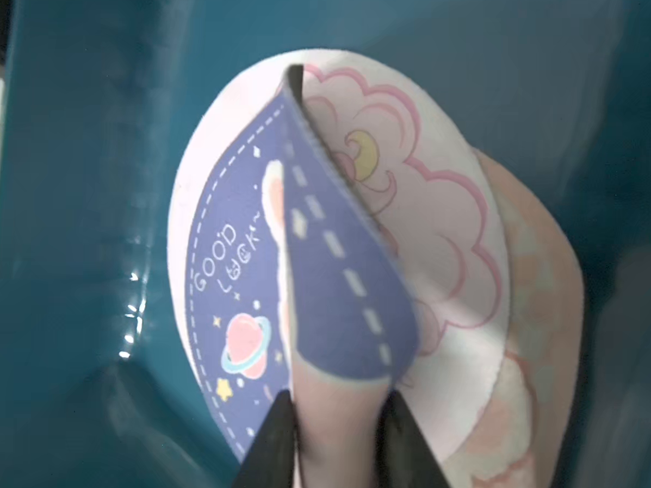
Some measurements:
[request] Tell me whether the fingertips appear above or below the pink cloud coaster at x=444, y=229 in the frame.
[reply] The fingertips appear below the pink cloud coaster at x=444, y=229 in the frame.
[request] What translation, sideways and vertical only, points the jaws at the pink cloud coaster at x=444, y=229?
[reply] The move is 3.7 cm right and 2.2 cm up.
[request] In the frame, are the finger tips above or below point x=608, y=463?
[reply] The finger tips appear above point x=608, y=463 in the frame.
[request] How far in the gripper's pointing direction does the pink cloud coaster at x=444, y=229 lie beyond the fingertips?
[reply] Close to 4.8 cm.
